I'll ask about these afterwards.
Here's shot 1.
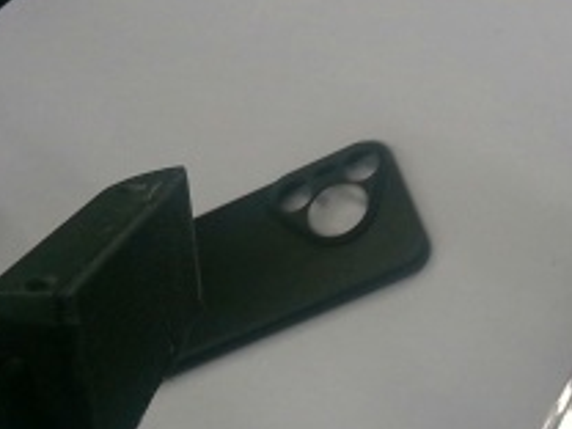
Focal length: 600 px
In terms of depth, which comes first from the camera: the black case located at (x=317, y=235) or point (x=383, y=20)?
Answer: the black case located at (x=317, y=235)
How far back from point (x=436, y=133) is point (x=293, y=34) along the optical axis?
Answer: roughly 9.1 centimetres
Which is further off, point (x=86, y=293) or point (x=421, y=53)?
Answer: point (x=421, y=53)
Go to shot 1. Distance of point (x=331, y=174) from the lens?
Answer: roughly 29.2 centimetres
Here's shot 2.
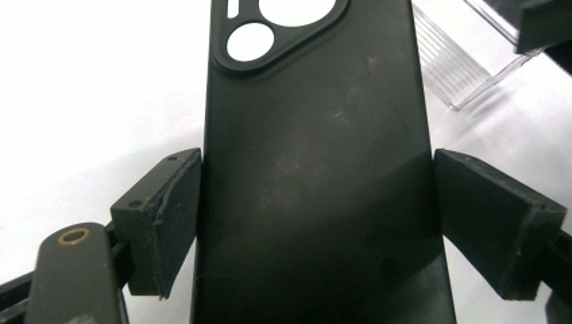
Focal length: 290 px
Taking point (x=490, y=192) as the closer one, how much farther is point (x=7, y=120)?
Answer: roughly 8.7 centimetres
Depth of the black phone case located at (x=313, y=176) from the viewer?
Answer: roughly 9.4 centimetres
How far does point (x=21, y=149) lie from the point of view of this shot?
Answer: roughly 15.5 centimetres
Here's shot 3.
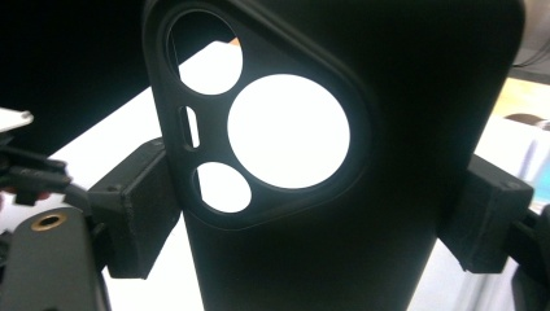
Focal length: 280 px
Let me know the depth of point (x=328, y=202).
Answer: roughly 7.7 centimetres
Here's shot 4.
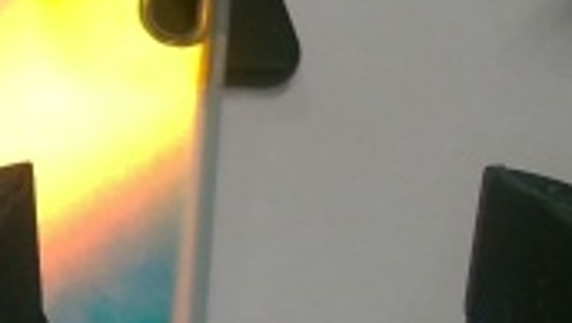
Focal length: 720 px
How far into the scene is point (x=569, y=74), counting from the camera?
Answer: roughly 31.2 centimetres
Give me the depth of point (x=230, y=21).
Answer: roughly 21.8 centimetres
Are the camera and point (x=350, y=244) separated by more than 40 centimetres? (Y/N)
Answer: N
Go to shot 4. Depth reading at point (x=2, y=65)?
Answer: roughly 17.9 centimetres
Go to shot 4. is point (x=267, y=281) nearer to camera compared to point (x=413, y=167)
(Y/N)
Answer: Y
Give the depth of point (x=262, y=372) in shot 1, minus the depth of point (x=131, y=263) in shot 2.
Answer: 19.5 centimetres
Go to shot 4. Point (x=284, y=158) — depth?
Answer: roughly 21.4 centimetres
